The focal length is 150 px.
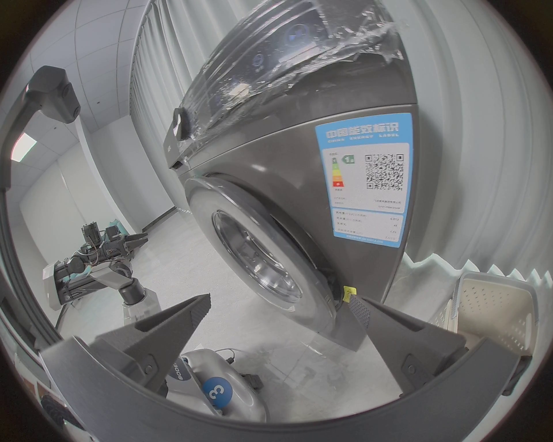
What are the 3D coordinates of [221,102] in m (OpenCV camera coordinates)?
(-0.055, -0.119, 0.121)

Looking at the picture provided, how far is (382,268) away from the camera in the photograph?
0.424ft

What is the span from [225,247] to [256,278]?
0.150m

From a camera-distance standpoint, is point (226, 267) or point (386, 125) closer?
point (386, 125)

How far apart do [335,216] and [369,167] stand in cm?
5.6

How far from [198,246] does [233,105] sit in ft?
5.401

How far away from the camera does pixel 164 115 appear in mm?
1224

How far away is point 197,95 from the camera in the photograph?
0.466 feet

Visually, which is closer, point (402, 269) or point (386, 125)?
point (386, 125)

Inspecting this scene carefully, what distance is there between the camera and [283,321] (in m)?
0.631

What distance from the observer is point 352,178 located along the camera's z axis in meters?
0.102

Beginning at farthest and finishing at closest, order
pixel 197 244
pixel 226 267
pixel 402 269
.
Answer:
pixel 197 244
pixel 226 267
pixel 402 269

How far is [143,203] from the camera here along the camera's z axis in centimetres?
273.4

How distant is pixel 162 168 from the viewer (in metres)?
2.262

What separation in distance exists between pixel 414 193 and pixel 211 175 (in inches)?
10.85

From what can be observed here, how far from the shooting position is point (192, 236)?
176.1 cm

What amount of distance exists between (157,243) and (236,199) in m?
2.642

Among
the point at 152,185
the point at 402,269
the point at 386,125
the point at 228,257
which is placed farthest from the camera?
the point at 152,185

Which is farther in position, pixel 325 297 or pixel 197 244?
pixel 197 244

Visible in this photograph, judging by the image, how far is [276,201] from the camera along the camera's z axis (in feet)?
0.575

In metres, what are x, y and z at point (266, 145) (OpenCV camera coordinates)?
(-0.010, -0.071, 0.132)

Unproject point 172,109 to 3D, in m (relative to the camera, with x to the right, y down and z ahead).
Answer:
(-1.023, -1.092, 1.065)

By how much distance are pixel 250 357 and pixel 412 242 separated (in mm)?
938
